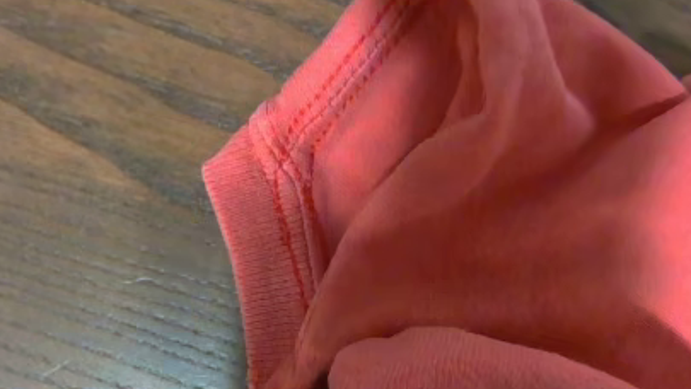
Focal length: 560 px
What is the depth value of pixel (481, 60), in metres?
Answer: The camera is 0.113 metres from pixel (481, 60).
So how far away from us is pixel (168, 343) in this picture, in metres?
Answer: 0.124 metres, roughly.
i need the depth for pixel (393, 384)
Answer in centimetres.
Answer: 8.0 centimetres from the camera.
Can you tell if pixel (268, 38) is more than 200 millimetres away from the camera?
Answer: no
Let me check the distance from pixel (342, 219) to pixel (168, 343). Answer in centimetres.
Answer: Approximately 4.8 centimetres.
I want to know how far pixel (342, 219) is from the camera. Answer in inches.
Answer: 4.8 inches.
